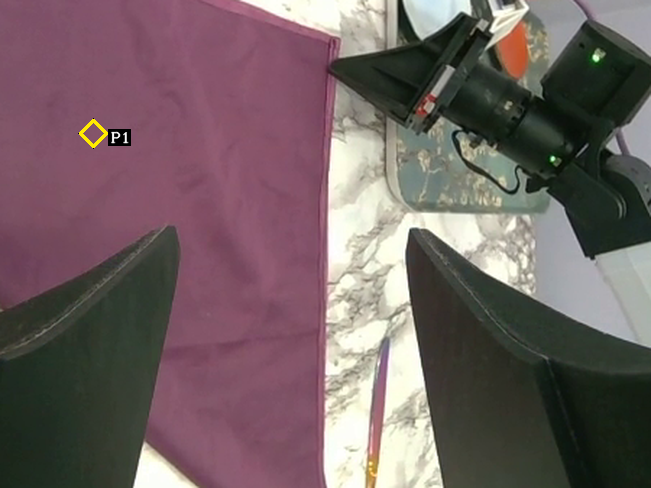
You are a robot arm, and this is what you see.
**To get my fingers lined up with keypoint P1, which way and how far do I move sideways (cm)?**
12.7cm left.

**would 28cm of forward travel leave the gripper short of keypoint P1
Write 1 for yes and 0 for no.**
0

